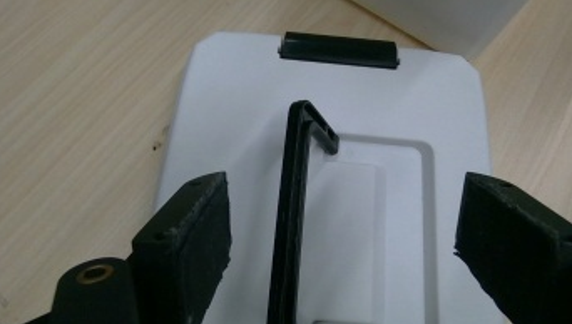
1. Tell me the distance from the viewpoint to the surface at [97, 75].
Maybe 9.6 inches.
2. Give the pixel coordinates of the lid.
[326, 197]
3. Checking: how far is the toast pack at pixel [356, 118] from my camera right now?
I can't see the toast pack here.
